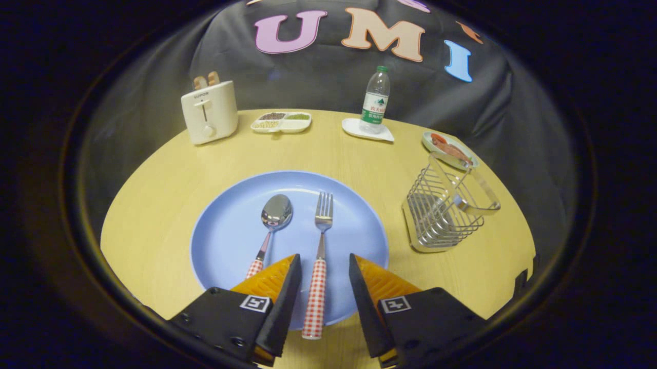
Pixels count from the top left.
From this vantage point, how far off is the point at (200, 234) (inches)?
5.2
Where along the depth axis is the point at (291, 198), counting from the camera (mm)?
208
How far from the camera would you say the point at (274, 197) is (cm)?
20.0
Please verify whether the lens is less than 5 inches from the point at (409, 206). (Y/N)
N
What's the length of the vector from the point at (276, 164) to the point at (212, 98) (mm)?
239
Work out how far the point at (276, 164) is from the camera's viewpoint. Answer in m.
0.278
